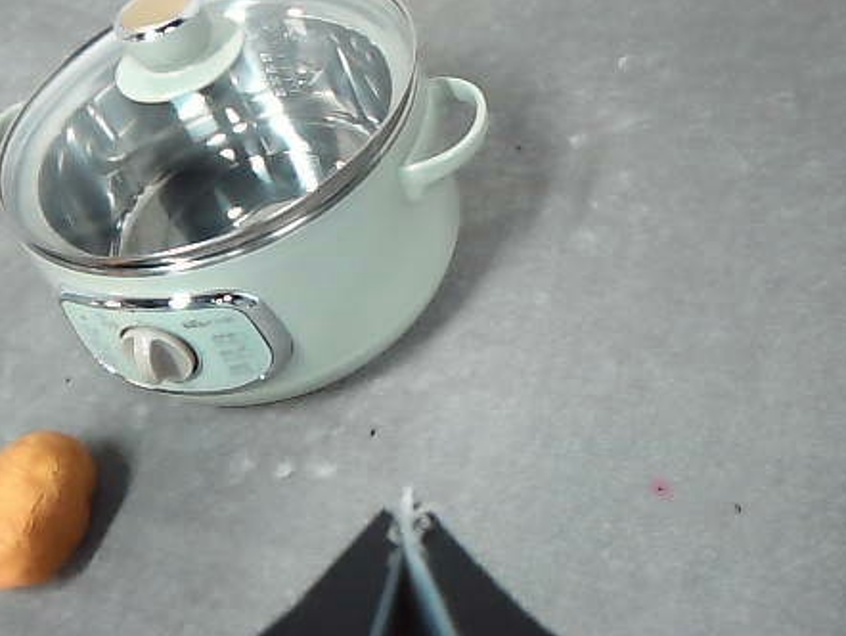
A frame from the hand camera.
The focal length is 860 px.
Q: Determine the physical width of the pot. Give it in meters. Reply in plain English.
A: About 0.235 meters.
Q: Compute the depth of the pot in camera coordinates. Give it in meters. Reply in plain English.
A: 0.421 meters from the camera.
